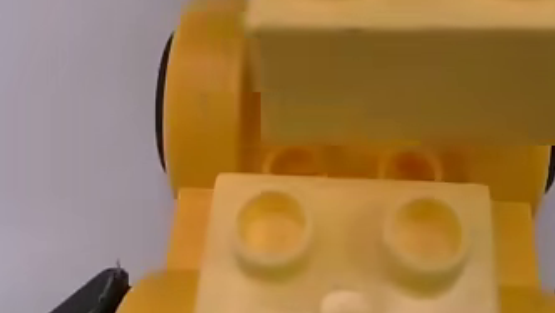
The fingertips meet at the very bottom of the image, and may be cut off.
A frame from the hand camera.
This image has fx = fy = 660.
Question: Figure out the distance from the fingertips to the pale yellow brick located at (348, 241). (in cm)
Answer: about 2.8 centimeters

